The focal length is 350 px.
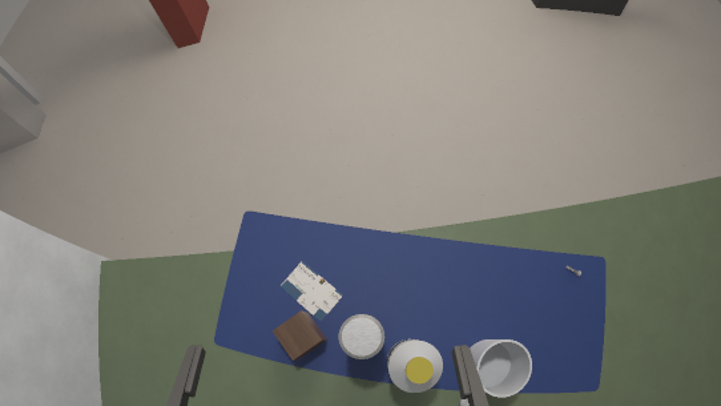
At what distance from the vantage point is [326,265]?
551 mm

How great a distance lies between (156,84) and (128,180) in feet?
2.146

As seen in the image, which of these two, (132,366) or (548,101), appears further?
(548,101)

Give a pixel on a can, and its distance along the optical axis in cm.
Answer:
[361, 336], 38.4 cm

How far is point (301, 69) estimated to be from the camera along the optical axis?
5.871 ft

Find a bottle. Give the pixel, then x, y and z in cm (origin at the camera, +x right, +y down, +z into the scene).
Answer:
[415,365], at (6.0, 17.6, 35.5)

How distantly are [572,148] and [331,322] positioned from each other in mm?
1565

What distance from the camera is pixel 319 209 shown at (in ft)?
4.910

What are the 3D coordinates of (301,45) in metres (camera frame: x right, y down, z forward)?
(-0.337, -0.891, 1.859)

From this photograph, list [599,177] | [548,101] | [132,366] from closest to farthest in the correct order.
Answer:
[132,366], [599,177], [548,101]

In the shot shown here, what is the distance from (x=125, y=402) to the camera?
1.549ft

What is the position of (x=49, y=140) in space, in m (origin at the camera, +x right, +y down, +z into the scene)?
(-2.192, -0.425, 1.794)

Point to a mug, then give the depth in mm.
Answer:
(500, 368), 471 mm

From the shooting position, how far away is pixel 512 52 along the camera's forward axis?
1.772 m

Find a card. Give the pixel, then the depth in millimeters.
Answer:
[311,290], 537 millimeters

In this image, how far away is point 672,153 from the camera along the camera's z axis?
4.890ft

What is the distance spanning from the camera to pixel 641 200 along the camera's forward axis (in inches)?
21.75

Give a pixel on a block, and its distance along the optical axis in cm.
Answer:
[299,336], 46.4 cm

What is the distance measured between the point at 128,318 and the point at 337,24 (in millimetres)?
1895

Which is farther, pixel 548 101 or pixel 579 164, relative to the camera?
pixel 548 101

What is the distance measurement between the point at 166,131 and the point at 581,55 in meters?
2.485

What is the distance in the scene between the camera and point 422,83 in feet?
5.612
